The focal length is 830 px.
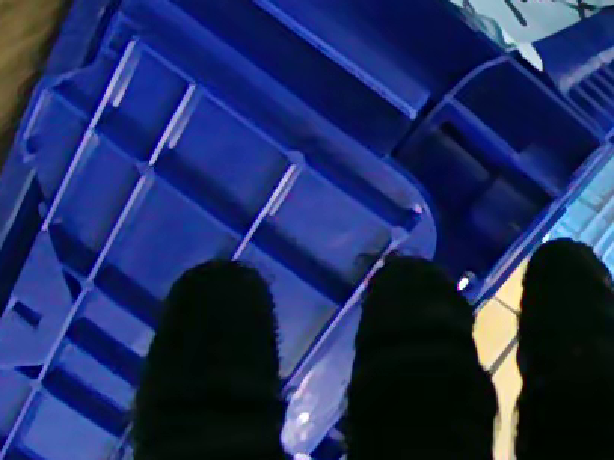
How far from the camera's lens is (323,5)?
211 mm

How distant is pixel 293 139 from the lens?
7.61 inches

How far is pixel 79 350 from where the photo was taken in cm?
25.1

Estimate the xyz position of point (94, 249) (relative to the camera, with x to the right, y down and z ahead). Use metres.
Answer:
(-0.050, 0.004, 0.234)

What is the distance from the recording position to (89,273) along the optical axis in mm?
238

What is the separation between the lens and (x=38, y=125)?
0.225 meters

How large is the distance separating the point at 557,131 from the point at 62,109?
0.395 ft

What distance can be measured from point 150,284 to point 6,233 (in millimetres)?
69

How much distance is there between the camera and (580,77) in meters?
0.242

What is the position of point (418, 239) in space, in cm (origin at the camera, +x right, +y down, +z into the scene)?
(2.6, 0.2, 19.2)

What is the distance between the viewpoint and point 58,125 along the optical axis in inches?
8.74

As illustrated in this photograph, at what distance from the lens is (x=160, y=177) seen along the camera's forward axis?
0.696 ft

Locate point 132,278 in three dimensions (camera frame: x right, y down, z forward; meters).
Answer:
(-0.041, 0.011, 0.235)

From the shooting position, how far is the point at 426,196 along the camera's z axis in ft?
0.617

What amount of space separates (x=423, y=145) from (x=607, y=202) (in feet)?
1.088
